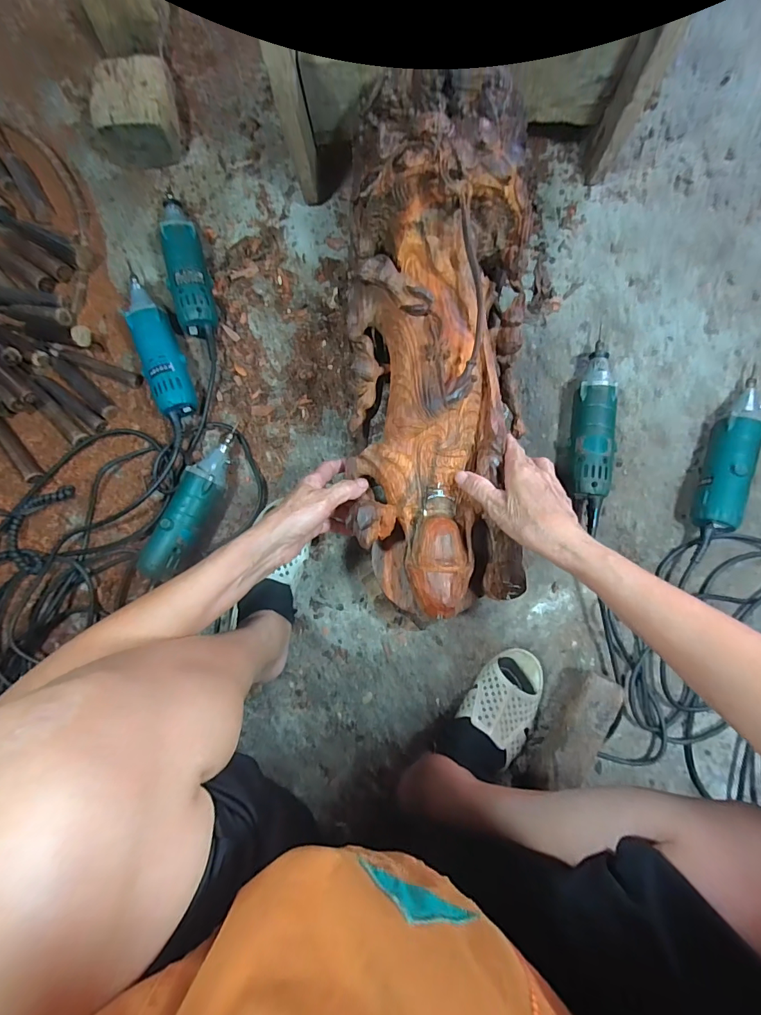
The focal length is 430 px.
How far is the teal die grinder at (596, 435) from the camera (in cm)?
56.8
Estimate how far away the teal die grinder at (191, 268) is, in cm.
60.7
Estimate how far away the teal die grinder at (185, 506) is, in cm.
56.9
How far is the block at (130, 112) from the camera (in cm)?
62.8
